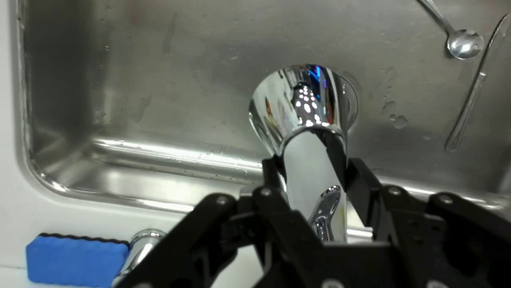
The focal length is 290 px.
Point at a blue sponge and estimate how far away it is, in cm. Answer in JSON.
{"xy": [76, 260], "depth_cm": 33.8}
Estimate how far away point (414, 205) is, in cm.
11.8
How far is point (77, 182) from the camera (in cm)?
37.0
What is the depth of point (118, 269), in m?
0.342
